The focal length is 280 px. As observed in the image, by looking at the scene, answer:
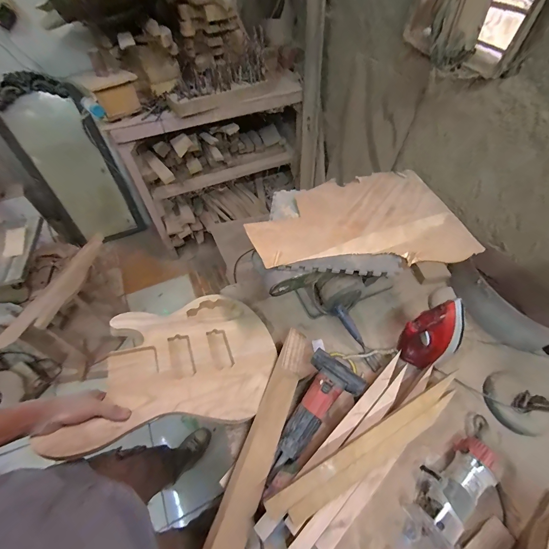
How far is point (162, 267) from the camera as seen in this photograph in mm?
1923

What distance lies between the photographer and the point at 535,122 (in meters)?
0.71

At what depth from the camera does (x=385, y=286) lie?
89.4 cm

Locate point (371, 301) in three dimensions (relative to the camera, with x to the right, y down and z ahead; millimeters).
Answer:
(305, 85, 874)

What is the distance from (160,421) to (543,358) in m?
1.37

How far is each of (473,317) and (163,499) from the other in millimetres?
1296

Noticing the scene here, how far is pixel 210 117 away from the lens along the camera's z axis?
4.237 ft

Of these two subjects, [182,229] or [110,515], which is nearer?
[110,515]

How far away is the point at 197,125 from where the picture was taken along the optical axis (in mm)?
1291

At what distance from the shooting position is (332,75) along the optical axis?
134.0cm

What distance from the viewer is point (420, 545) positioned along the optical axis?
54.4 cm

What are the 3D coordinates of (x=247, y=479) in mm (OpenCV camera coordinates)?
(-54, 413, 561)

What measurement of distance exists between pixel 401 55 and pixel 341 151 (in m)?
0.53

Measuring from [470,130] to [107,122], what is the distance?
139.7cm

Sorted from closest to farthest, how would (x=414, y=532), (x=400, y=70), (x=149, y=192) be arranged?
(x=414, y=532), (x=400, y=70), (x=149, y=192)

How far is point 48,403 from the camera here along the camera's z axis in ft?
1.47

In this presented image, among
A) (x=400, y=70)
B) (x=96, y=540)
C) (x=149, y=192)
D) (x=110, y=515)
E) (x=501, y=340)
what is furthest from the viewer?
(x=149, y=192)

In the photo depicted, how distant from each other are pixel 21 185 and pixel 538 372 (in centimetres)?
229.0

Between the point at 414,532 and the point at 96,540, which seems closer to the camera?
the point at 96,540

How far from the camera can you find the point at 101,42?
117.6cm

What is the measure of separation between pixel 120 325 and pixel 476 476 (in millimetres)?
809

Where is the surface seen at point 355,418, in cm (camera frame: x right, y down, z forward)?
(17.9, 32.0, 61.7)
